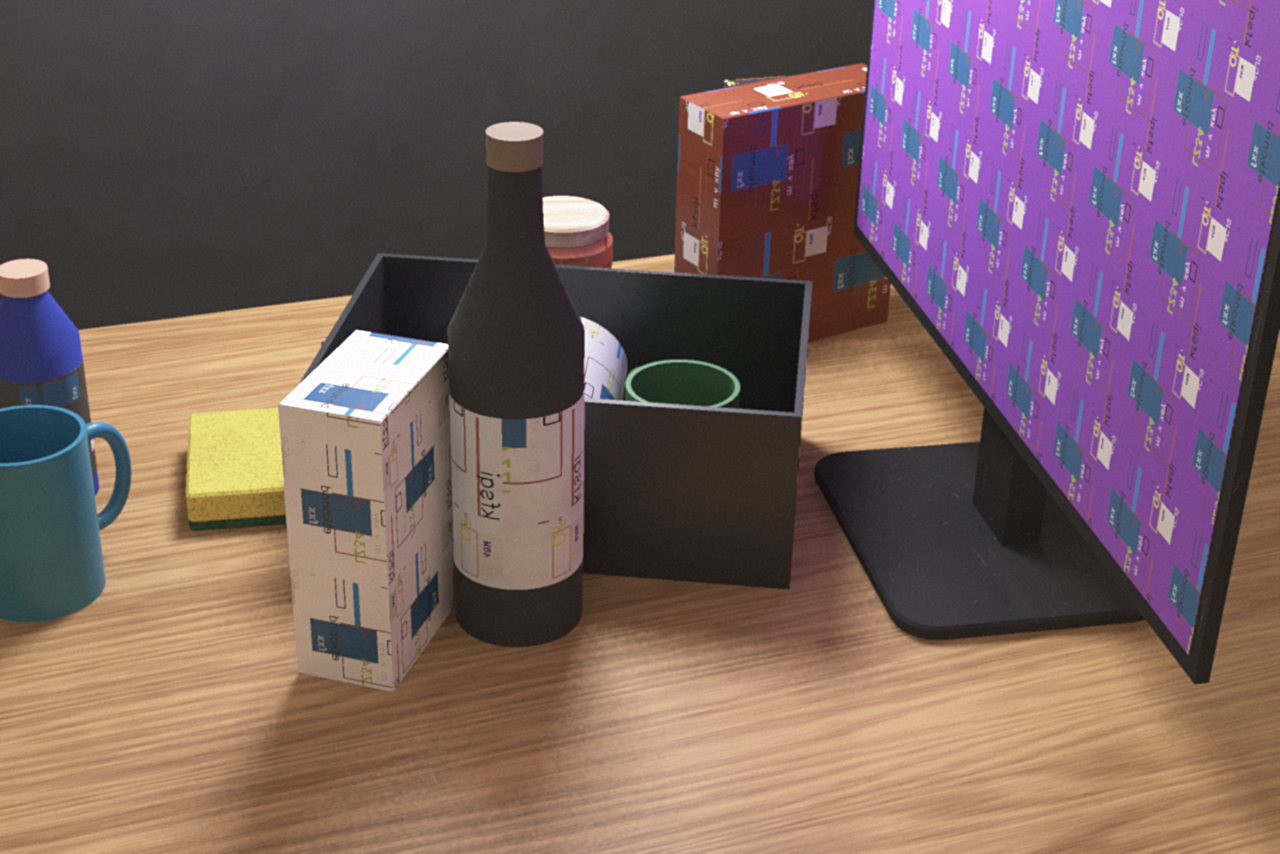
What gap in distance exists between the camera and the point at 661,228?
1.949 meters

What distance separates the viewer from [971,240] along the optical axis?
1179 millimetres

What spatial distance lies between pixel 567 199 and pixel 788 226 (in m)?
0.174

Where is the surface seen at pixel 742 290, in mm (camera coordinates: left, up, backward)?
(-70, 93, -1283)

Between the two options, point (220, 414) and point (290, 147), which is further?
point (290, 147)

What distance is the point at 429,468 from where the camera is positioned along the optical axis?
3.465ft

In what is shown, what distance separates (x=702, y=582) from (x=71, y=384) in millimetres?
417

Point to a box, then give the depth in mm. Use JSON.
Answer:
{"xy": [780, 192], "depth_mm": 1393}

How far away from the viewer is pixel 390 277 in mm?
1308

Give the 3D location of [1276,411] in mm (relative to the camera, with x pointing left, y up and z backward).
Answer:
(-468, 11, -1387)

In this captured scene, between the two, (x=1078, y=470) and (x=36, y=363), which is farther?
(x=36, y=363)

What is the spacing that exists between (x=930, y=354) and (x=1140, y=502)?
0.504m

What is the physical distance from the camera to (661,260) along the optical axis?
161.2 centimetres

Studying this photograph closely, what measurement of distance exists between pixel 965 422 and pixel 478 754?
50.8 cm

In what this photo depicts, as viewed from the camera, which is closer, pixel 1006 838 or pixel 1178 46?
pixel 1178 46

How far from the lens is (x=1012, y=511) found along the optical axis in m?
1.180

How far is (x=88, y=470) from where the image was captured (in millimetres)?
1105

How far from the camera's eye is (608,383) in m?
1.199
